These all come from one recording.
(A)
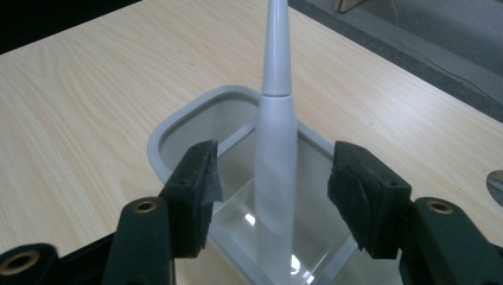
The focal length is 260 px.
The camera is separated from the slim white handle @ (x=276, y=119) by 12.7 cm.
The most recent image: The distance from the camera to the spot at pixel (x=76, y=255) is 6.0 cm.
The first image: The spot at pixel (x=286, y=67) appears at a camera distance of 12.2 cm.
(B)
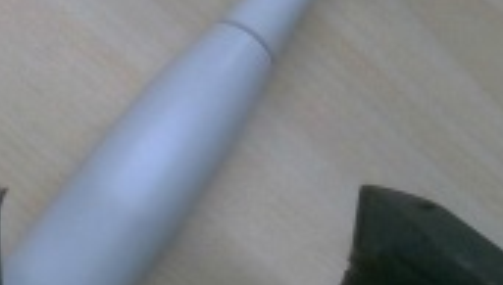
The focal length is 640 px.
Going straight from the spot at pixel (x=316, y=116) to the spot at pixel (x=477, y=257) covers 8.3 cm.
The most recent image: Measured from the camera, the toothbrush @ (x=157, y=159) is 13.6 cm away.
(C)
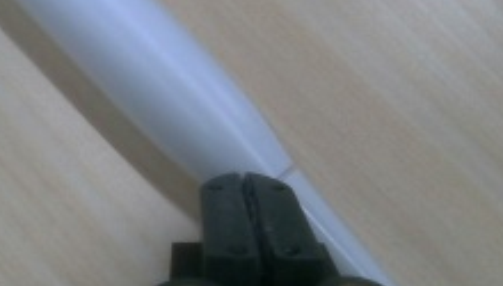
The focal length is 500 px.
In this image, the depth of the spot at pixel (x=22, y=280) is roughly 10.6 cm.
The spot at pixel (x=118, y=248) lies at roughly 11.4 cm from the camera.
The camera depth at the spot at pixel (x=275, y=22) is 15.1 cm.
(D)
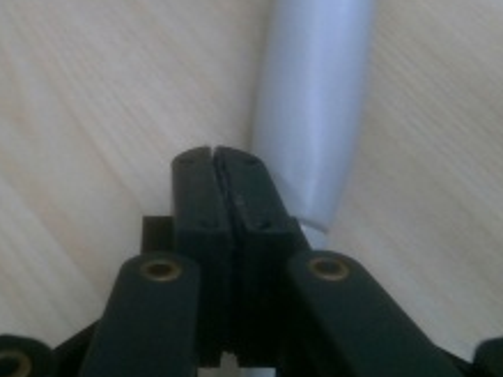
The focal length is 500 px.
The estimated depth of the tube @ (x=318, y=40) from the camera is 13.1 cm.
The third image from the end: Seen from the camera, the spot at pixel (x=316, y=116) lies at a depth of 16.0 cm.
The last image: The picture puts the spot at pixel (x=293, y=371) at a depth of 7.1 cm.
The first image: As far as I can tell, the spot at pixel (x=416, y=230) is 6.4 cm from the camera.
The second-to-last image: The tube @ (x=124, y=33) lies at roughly 12.6 cm from the camera.
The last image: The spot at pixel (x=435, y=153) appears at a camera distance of 14.0 cm.
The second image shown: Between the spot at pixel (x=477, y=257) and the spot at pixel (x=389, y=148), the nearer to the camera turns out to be the spot at pixel (x=477, y=257).
